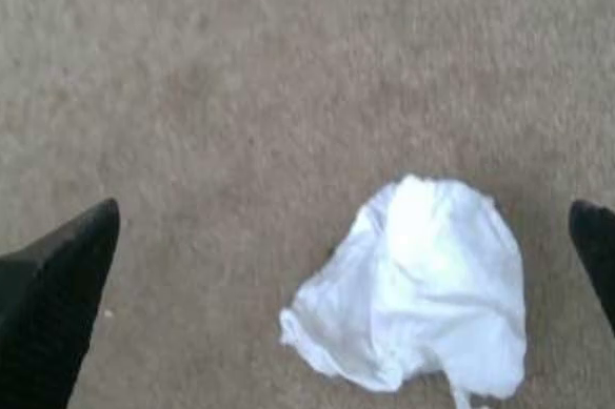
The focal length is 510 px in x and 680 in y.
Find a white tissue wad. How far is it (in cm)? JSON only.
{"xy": [414, 289], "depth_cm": 21.1}
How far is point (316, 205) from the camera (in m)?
0.248
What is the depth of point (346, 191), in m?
0.249
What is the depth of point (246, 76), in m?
0.266
